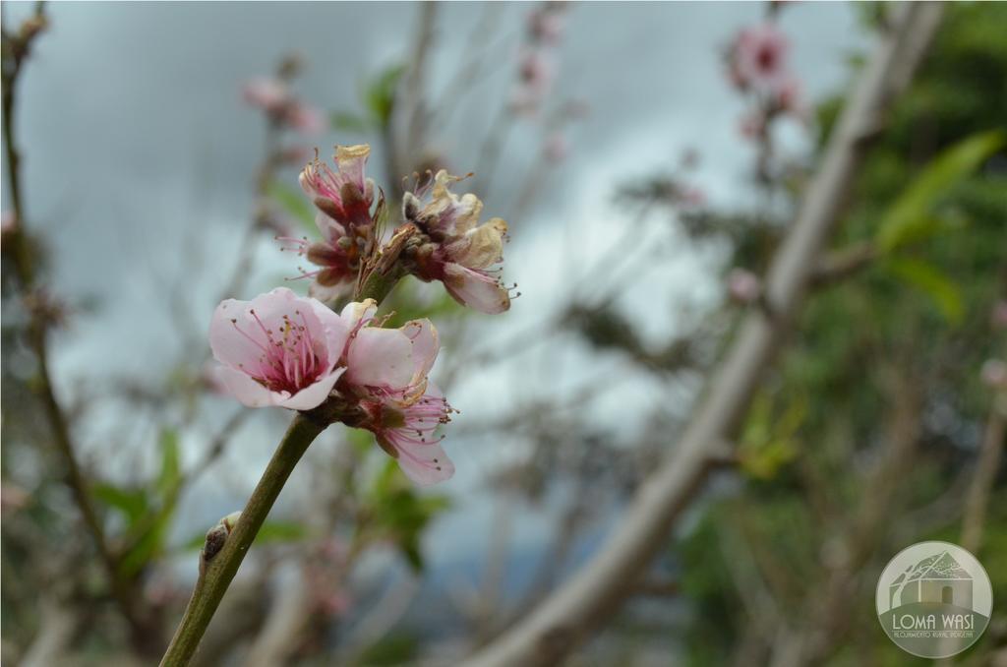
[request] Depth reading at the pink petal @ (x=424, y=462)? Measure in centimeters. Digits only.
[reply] 26.2
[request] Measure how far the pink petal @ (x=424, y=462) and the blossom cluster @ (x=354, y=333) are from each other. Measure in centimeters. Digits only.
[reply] 3.6
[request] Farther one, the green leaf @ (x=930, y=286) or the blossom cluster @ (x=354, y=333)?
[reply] green leaf
